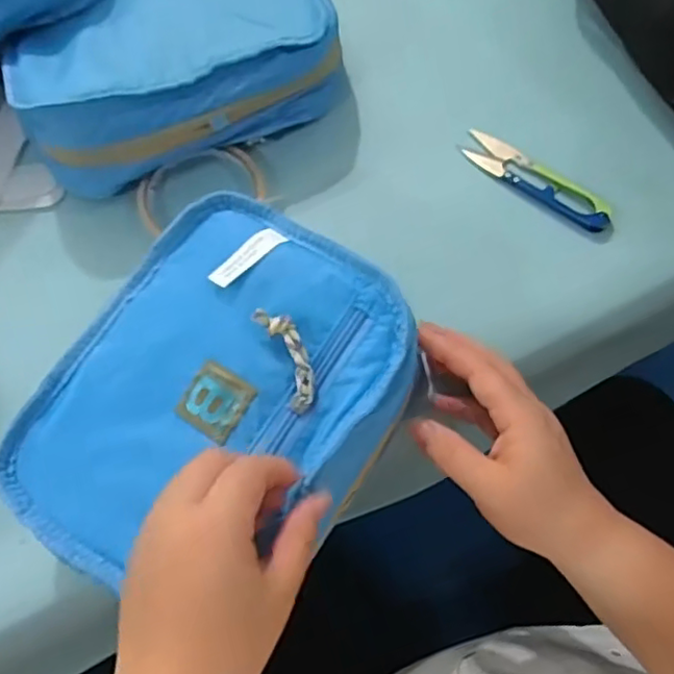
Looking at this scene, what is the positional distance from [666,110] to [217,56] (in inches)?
12.20

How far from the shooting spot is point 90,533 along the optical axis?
0.36 metres

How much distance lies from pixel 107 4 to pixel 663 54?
1.269 feet

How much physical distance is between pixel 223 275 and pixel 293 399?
80mm

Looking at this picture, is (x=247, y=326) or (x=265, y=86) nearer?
(x=247, y=326)

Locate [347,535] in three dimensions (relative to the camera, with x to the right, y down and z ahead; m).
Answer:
(0.010, 0.175, 0.562)

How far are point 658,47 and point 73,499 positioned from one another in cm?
46.6

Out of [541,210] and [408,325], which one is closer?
[408,325]

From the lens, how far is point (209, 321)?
0.37 m

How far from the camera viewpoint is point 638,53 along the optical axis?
450 mm

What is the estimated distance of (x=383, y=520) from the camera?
0.56 metres

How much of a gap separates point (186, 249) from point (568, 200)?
0.845 ft

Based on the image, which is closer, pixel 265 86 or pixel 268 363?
pixel 268 363

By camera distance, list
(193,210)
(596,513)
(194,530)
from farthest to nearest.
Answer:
(193,210)
(596,513)
(194,530)

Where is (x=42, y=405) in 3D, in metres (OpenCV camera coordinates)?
(-0.163, 0.039, 0.380)

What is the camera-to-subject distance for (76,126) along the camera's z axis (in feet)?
1.46

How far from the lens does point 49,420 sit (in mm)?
377

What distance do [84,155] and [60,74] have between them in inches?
2.00

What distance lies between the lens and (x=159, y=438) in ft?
1.20

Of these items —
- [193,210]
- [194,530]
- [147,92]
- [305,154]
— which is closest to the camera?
[194,530]

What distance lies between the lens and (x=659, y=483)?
0.64 m

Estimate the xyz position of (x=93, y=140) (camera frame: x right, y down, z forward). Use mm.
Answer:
(-158, -128, 453)

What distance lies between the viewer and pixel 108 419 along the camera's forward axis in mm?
375
